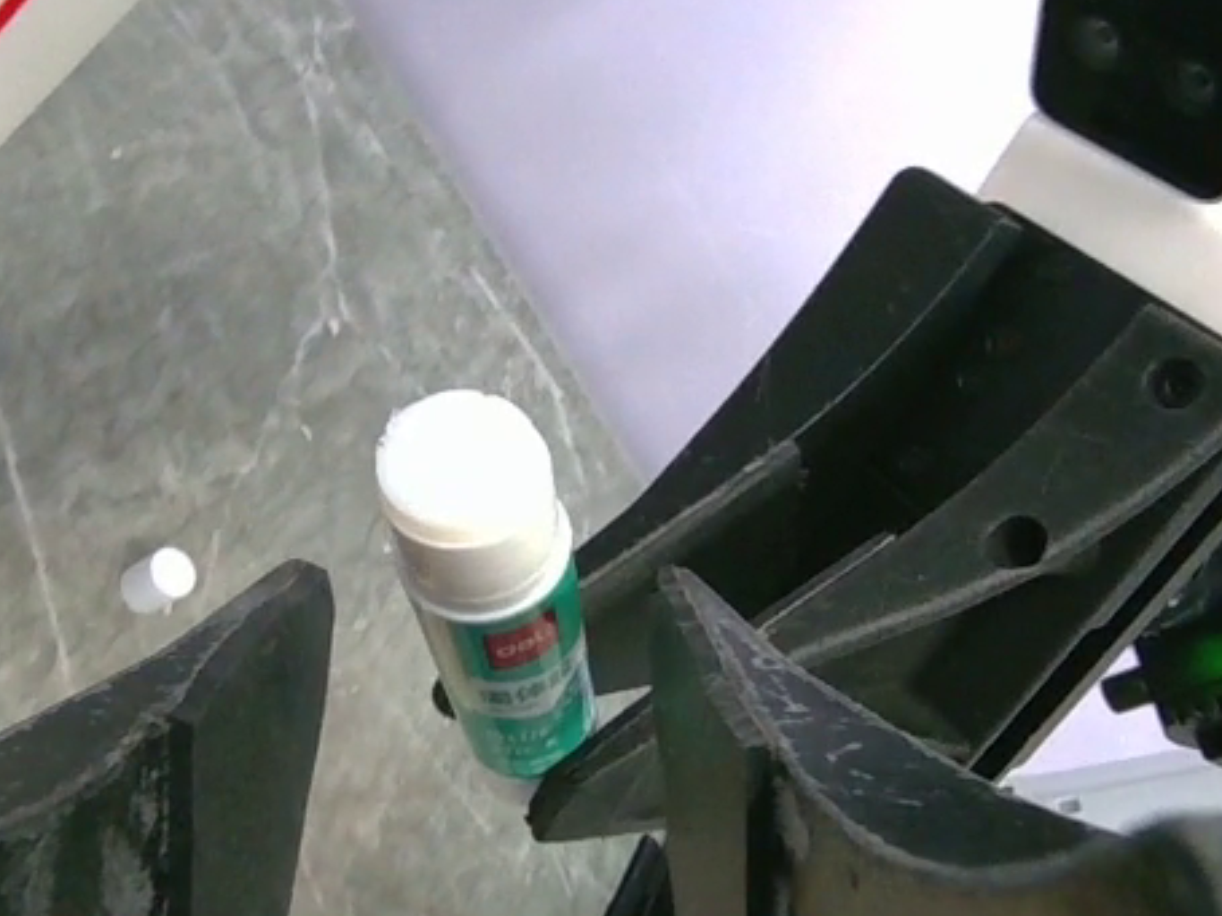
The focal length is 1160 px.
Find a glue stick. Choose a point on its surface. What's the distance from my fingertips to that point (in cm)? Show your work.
Where the fingertips would meet: at (486, 584), depth ≈ 14.9 cm
Glue stick: at (476, 519), depth ≈ 10.9 cm
Forward = object depth − fingertip depth = 10.9 − 14.9 = -4.0 cm
Right of the fingertips ≈ 0.1 cm
Down from the fingertips ≈ -1.1 cm
Distance = √(forward² + right² + down²) = √((-4.0)² + 0.1² + (-1.1)²) = 4.1 cm
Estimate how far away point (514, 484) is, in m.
0.109
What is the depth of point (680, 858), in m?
0.117
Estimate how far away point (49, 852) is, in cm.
6.4
